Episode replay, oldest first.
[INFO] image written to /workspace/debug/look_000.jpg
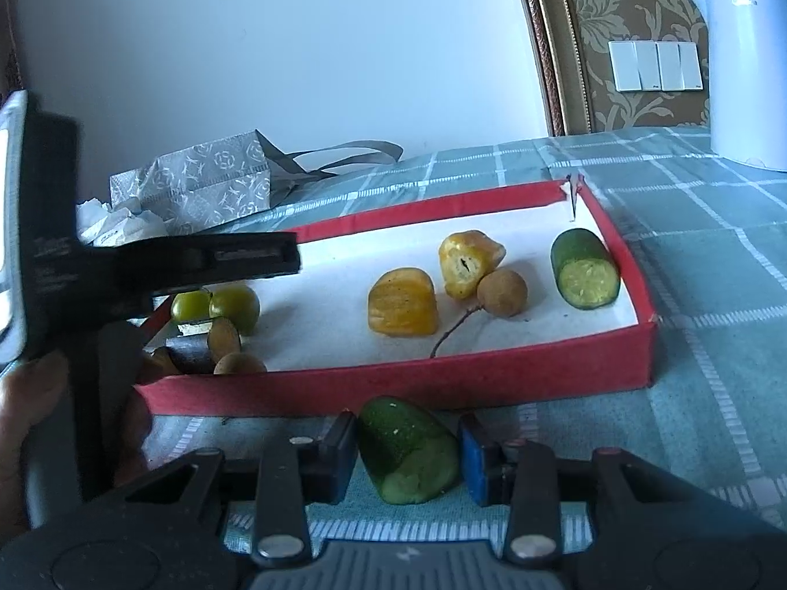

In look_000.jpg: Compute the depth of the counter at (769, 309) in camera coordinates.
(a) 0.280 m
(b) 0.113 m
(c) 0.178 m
c
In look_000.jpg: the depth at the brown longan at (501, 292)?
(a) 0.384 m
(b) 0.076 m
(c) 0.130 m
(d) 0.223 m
d
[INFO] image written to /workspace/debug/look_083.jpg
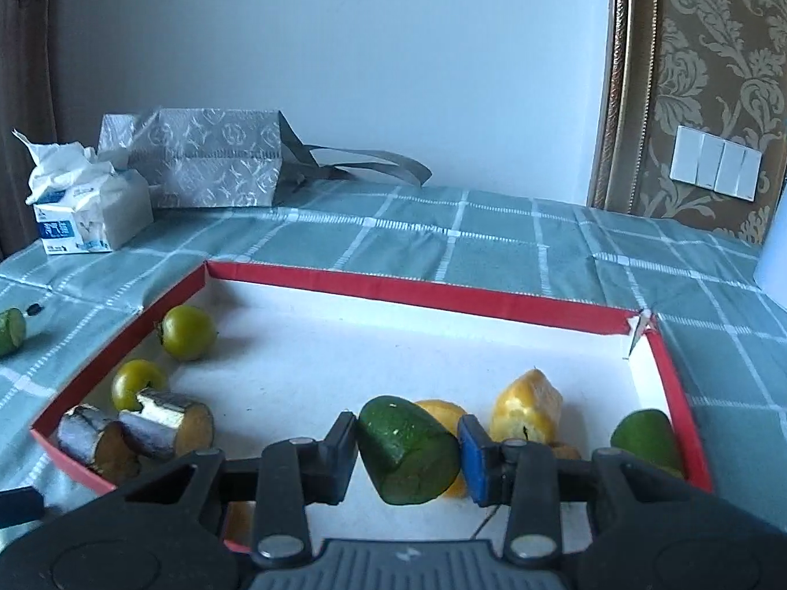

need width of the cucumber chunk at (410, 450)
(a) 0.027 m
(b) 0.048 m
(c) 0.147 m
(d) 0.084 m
a
